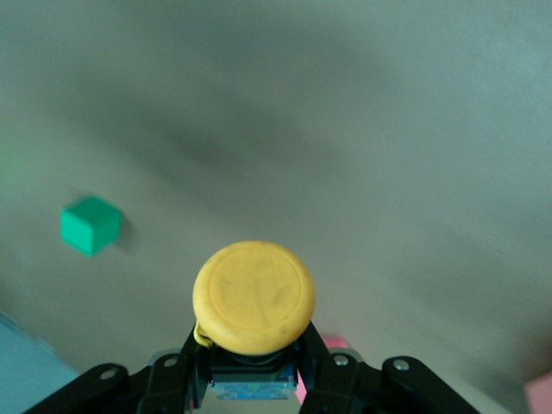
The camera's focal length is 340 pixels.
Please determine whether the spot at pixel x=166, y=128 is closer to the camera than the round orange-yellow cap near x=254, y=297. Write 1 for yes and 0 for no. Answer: 0
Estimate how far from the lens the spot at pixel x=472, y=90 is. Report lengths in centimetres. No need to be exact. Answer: 26
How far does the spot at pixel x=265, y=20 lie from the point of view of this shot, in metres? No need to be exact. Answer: 0.29
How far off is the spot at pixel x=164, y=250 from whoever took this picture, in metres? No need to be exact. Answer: 0.44
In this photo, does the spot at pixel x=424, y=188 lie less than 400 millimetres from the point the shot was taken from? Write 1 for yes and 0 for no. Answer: 1
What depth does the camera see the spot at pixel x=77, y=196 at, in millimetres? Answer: 448
